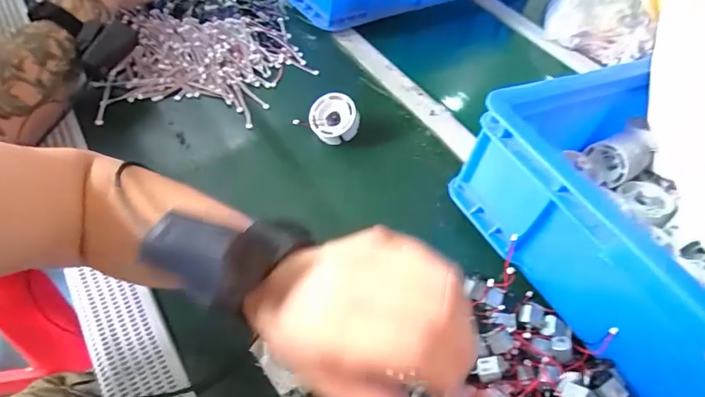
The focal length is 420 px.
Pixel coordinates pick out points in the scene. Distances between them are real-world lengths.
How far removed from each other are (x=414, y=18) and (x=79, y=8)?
0.512 metres

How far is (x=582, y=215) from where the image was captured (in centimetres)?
32.2

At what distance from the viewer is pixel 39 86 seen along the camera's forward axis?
0.429 m

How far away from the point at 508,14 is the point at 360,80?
412 millimetres

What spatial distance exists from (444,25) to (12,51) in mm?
671

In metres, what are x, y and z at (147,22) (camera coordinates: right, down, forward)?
(-0.278, -0.239, 0.575)

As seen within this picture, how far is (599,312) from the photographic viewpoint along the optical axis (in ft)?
1.115

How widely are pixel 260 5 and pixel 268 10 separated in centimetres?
1.9

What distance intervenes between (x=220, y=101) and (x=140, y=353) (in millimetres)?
314

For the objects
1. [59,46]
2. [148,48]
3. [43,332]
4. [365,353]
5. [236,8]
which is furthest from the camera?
[43,332]

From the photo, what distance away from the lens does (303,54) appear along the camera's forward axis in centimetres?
61.1

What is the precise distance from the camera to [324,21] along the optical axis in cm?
65.0

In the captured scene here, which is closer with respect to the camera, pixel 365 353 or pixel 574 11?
pixel 365 353

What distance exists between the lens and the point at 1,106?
399 millimetres

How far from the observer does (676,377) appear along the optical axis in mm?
297

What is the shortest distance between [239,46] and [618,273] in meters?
0.518

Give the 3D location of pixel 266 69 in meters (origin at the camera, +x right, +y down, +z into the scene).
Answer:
(-0.118, -0.177, 0.583)

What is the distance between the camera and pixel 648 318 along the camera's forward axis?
29.9cm

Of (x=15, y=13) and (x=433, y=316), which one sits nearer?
(x=433, y=316)

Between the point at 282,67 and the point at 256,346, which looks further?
the point at 282,67

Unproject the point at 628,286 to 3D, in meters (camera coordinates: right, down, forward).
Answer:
(0.197, 0.063, 0.302)

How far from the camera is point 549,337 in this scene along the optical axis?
0.372 m

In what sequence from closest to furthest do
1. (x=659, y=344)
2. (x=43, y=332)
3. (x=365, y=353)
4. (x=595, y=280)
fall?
(x=365, y=353) < (x=659, y=344) < (x=595, y=280) < (x=43, y=332)
